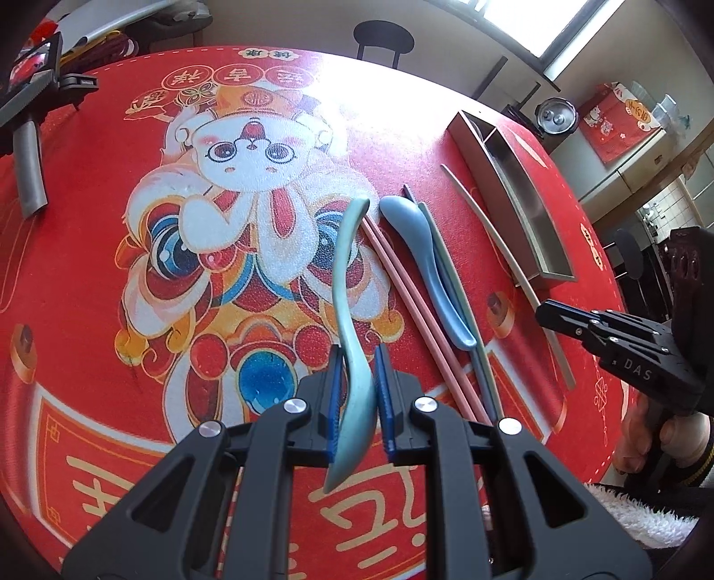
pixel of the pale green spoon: (360, 401)
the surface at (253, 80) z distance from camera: 26.5 centimetres
